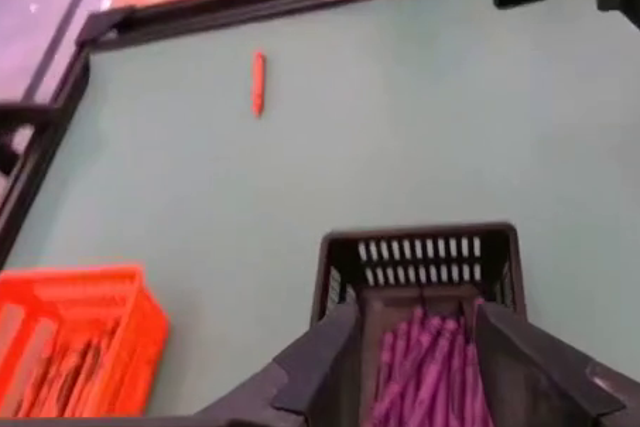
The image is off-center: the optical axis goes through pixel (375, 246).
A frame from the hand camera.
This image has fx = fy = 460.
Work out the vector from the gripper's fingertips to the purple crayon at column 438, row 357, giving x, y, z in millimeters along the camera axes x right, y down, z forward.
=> 26, 45, 154
